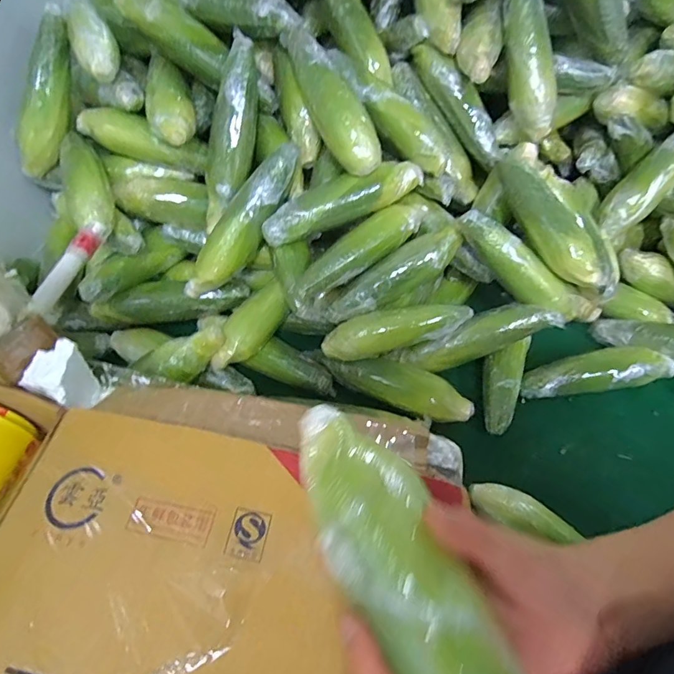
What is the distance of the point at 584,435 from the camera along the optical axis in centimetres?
67.9

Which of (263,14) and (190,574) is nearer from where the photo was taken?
(190,574)

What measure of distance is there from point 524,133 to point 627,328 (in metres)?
0.350

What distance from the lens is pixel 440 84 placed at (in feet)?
2.294

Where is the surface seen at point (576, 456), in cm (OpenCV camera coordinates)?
(34.6, 17.3, 65.8)

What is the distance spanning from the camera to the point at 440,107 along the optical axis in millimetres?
716

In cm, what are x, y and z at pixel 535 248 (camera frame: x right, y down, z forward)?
(28.7, -12.9, 65.4)

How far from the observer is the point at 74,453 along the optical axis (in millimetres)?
341

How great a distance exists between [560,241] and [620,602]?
0.510m

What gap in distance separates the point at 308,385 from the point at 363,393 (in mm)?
85

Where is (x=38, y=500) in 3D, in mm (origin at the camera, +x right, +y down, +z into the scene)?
(-216, 118, 321)

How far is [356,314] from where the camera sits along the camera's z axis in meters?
0.656

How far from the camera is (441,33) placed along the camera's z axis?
2.165ft

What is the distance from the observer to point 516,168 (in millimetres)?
645

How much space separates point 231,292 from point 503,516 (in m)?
0.498

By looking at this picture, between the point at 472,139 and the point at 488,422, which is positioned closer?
the point at 488,422

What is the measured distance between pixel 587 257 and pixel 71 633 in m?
0.686

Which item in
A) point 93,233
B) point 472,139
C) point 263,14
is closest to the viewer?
point 93,233

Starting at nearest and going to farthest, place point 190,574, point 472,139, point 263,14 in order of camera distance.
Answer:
point 190,574 < point 263,14 < point 472,139

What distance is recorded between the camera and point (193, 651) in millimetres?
267

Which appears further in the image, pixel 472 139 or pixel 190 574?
pixel 472 139

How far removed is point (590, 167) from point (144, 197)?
27.88 inches

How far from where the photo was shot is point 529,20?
2.103 feet
